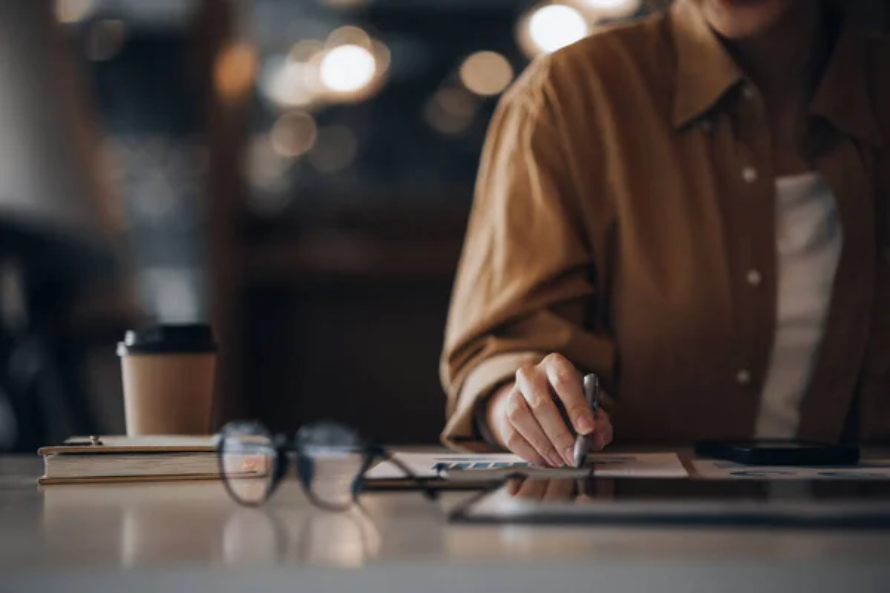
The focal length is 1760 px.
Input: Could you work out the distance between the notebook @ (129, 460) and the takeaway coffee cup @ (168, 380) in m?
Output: 0.22
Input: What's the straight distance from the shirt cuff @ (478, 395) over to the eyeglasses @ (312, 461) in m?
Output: 0.43
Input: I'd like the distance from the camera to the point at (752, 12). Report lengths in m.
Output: 1.87
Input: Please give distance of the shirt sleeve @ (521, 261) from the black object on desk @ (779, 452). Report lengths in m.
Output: 0.44
